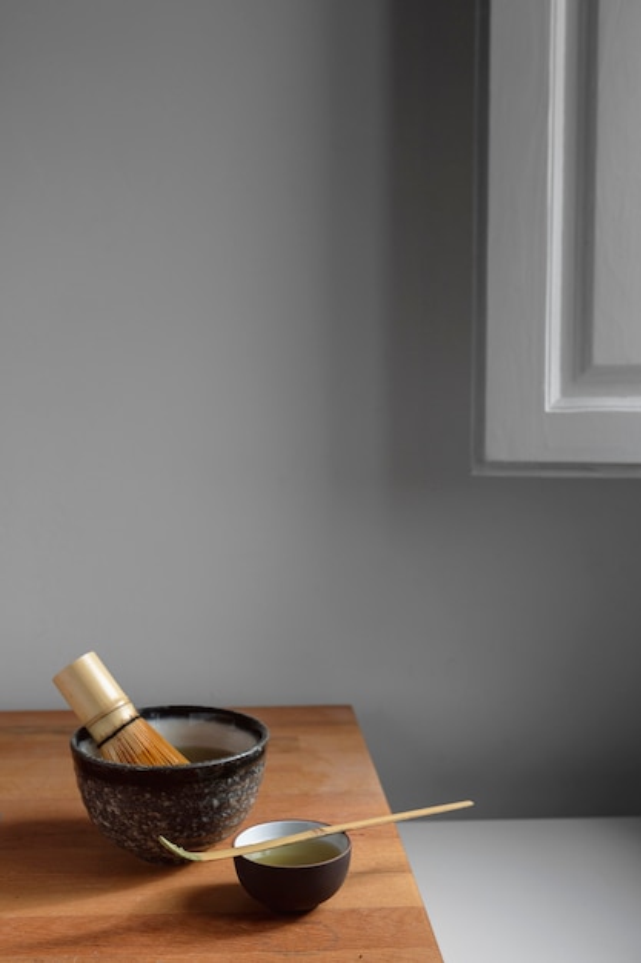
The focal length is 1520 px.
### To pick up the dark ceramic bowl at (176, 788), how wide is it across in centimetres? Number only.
11.0

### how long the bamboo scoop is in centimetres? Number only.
17.8

